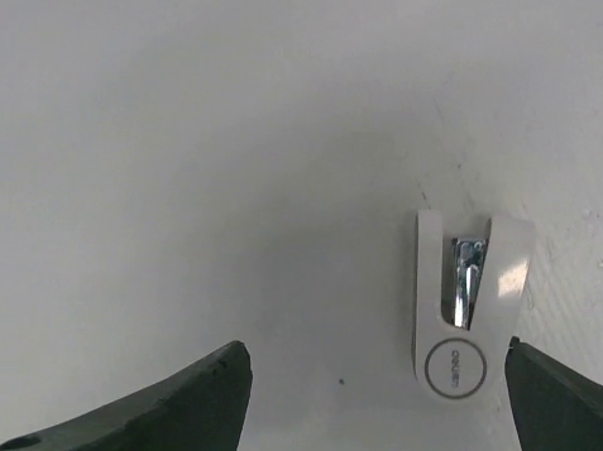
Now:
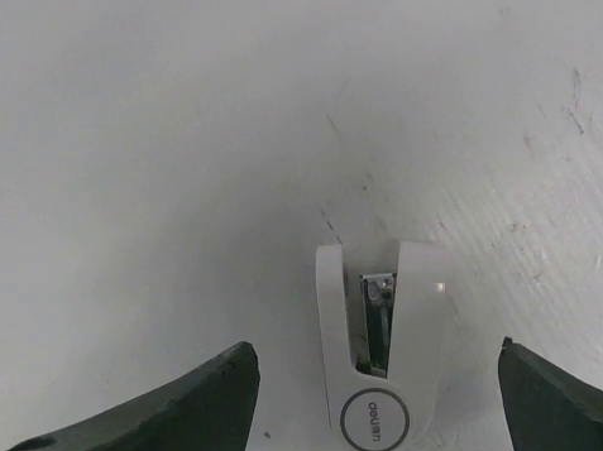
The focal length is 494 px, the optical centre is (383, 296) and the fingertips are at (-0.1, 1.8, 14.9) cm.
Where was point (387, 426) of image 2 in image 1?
[466, 373]
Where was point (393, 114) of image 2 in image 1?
[491, 104]
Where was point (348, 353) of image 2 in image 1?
[439, 304]
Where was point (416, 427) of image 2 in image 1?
[492, 376]
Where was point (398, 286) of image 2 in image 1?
[489, 251]
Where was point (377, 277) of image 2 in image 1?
[470, 240]
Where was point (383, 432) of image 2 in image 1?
[462, 379]
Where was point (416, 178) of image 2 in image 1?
[506, 163]
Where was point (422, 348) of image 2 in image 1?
[504, 307]
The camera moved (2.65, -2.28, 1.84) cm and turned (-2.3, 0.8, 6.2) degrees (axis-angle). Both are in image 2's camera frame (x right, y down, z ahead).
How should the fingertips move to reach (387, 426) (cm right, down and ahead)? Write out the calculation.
Match in image 1: (466, 373)
Lens distortion: small
With the camera's turn undone = (466, 373) rotated by (2.3, -0.8, -6.2) degrees = (465, 344)
Shift in y = 344 − 426 = -82 px
Pixels from centre = 344 − 296 = 48 px
Depth = (focal length × move down − pixels from centre × move ahead) ÷ shift = (494 × (-2.28) − 48 × 1.84) ÷ (-82) = (-1126.32 − 88.32) ÷ (-82) = -1214.64 ÷ (-82) = 14.8 cm
Right of the camera = (x − centre x) × depth ÷ focal length = (387 − 383) × 14.8 ÷ 494 = 0.1 cm
Down from the camera = (y − centre y) × depth ÷ focal length = (426 − 296) × 14.8 ÷ 494 = 3.9 cm
From the fingertips = (right, down, depth) − fingertips = (0.1, 3.9, 14.8) − (-0.1, 1.8, 14.9) = (0.2, 2.1, -0.1) cm
Between the fingers? maybe
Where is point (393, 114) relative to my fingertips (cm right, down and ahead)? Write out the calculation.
Match in image 1: (491, 104)
Lens distortion: small
With the camera's turn undone = (491, 104) rotated by (2.3, -0.8, -6.2) degrees = (463, 71)
Shift in x = 463 − 393 = 70 px
Pixels from centre = 463 − 383 = 80 px
Depth = (focal length × move right − pixels from centre × move ahead) ÷ shift = (494 × 2.65 − 80 × 1.84) ÷ 70 = (1309.1 − 147.2) ÷ 70 = 1161.9 ÷ 70 = 16.6 cm
Right of the camera = (x − centre x) × depth ÷ focal length = (393 − 383) × 16.6 ÷ 494 = 0.3 cm
Down from the camera = (y − centre y) × depth ÷ focal length = (114 − 296) × 16.6 ÷ 494 = -6.1 cm
From the fingertips = (right, down, depth) − fingertips = (0.3, -6.1, 16.6) − (-0.1, 1.8, 14.9) = (0.4, -7.9, 1.7) cm
Between the fingers? no
